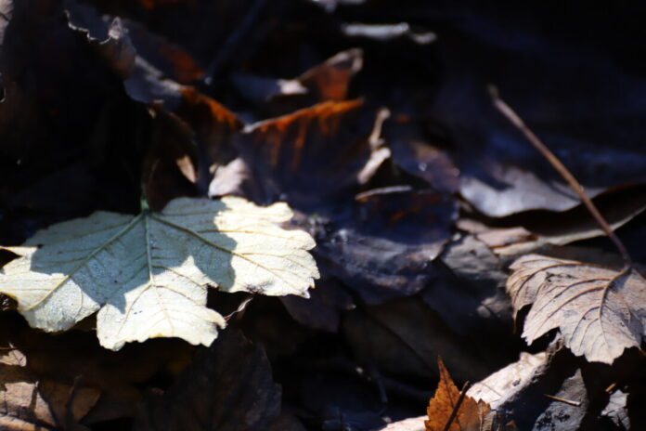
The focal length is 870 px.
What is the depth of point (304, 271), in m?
0.237
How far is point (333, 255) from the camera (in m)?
0.267
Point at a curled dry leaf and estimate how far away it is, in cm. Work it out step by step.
Pixel: (579, 305)
Endpoints: (509, 279), (644, 329)
Size in pixels = sqrt((644 - 509)^2 + (329 - 279)^2) = 144 px
Real size: about 4.0 cm
Depth = focal length * real size / size in pixels = 870 * 4.0 / 144 = 24.2 cm
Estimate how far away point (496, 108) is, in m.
0.329
